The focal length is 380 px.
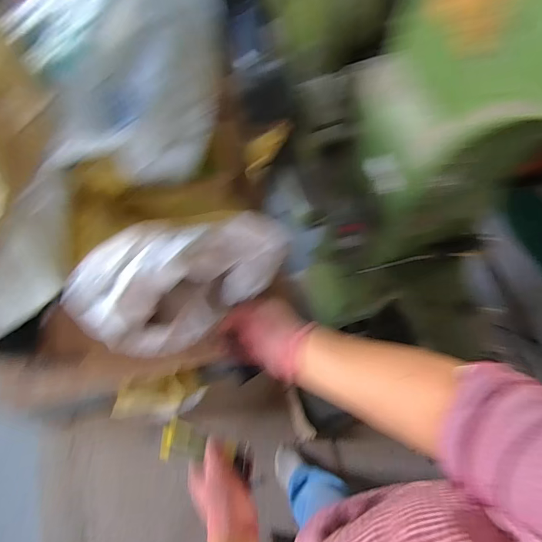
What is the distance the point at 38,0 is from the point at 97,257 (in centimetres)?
40.1

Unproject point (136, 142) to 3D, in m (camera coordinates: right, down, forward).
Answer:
(-0.179, -0.170, 0.498)

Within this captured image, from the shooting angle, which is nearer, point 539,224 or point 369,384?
point 369,384

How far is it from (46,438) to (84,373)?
657 mm

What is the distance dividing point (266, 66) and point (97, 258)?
171.9 cm

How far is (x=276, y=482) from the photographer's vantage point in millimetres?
1223

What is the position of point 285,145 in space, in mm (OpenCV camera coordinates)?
(61, -511, 1530)

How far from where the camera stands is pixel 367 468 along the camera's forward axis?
4.026ft

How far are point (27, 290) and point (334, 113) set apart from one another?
19.93 inches

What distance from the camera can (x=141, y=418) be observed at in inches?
47.37

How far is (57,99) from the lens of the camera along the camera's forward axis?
44.1 cm

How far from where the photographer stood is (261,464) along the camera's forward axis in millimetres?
1232

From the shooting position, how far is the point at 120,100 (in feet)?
1.567

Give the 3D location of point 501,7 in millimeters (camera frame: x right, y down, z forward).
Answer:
(202, -231, 330)

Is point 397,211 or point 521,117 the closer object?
point 521,117

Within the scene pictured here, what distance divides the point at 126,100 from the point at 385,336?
0.976 meters

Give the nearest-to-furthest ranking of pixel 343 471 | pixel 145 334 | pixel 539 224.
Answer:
pixel 145 334, pixel 539 224, pixel 343 471

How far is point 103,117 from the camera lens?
0.468 m

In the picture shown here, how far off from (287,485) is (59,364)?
87.6 centimetres

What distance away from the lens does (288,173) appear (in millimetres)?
1568

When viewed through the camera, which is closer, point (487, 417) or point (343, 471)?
point (487, 417)

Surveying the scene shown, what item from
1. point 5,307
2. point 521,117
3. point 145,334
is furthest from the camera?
point 5,307

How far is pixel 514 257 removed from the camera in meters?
1.303
